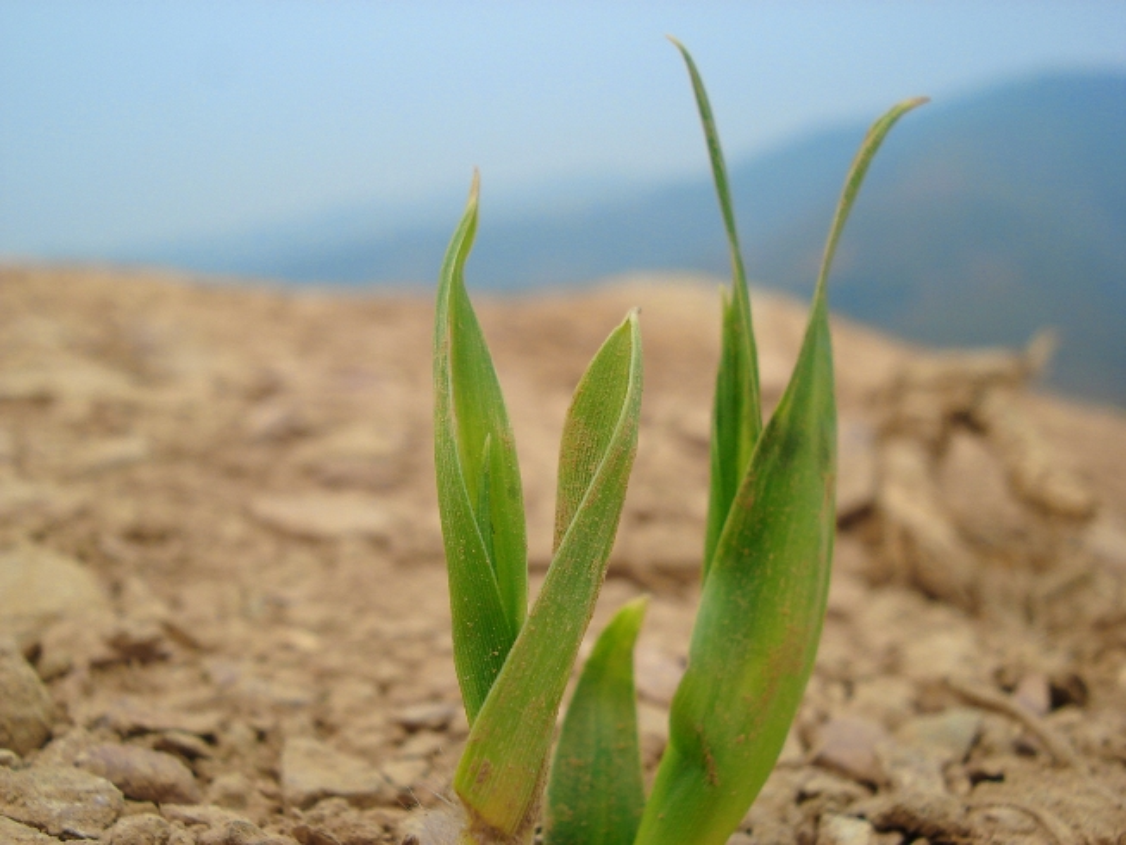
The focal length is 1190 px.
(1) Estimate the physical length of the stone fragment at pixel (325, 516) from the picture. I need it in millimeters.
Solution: 23 mm.
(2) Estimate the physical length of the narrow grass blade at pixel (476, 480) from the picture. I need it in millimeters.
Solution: 45 mm.
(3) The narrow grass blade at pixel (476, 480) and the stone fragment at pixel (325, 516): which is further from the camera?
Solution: The stone fragment.
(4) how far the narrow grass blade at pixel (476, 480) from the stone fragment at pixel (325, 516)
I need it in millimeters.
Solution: 102 mm.
